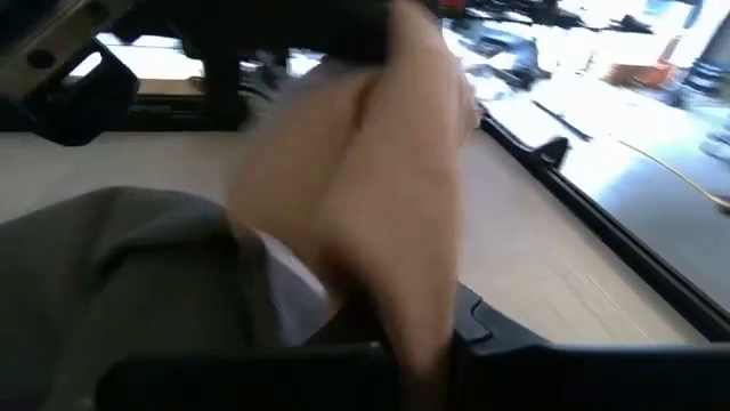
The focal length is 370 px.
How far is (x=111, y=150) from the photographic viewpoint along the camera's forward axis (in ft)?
1.280

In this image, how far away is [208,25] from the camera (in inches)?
3.94

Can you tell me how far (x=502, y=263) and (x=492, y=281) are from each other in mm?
28

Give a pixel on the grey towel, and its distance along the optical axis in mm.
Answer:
[114,274], 177 mm

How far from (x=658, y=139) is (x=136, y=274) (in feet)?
12.502

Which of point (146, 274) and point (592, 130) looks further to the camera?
point (592, 130)

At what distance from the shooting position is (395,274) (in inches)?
2.93

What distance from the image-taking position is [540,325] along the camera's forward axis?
278mm

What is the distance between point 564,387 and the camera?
0.119ft

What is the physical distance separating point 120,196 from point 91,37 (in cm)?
12.2

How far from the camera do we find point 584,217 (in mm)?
397

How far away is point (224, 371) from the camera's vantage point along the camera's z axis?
36mm

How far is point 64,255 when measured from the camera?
19.0 centimetres

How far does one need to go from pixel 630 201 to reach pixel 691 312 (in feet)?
7.671

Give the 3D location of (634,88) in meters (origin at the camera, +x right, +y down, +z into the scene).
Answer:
(2.680, -1.205, 3.734)

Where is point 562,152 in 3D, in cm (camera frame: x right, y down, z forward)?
(25.0, -7.1, 48.1)

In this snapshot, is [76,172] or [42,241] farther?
[76,172]
